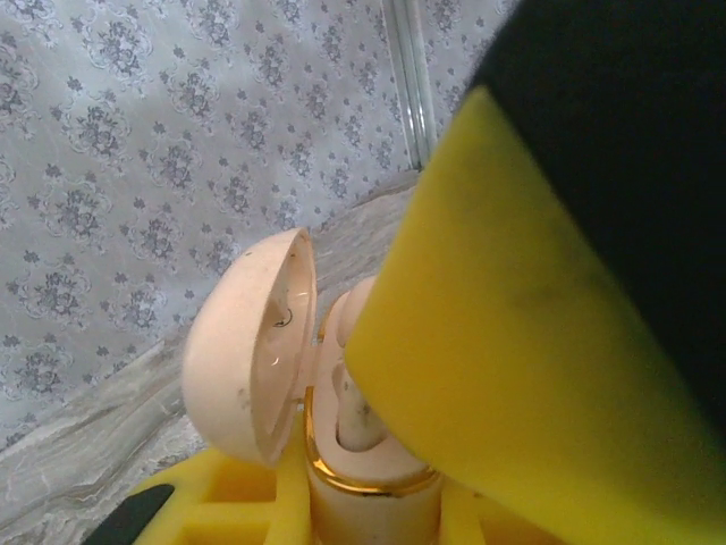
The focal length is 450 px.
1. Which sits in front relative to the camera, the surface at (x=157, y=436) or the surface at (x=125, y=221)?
Measured from the camera, the closer of the surface at (x=157, y=436) and the surface at (x=125, y=221) is the surface at (x=157, y=436).
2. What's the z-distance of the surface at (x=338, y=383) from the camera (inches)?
The surface at (x=338, y=383) sits 2.7 inches from the camera.
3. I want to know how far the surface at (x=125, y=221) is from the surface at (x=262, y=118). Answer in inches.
The distance from the surface at (x=125, y=221) to the surface at (x=262, y=118) is 8.7 inches.
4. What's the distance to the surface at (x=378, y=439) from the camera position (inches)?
In this image, the depth of the surface at (x=378, y=439) is roughly 2.5 inches.
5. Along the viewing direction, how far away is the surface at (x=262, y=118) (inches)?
In this image, the depth of the surface at (x=262, y=118) is roughly 23.3 inches.
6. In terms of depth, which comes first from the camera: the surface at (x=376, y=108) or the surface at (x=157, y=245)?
Between the surface at (x=157, y=245) and the surface at (x=376, y=108), the nearer to the camera turns out to be the surface at (x=157, y=245).
